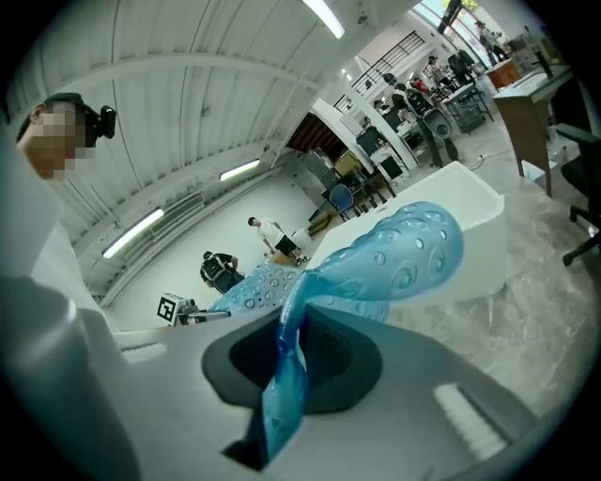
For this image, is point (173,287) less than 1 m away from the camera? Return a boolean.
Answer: false
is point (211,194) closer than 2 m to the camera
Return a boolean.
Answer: false
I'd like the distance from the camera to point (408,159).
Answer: around 2.45 m
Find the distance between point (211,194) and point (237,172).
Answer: around 1.13 m
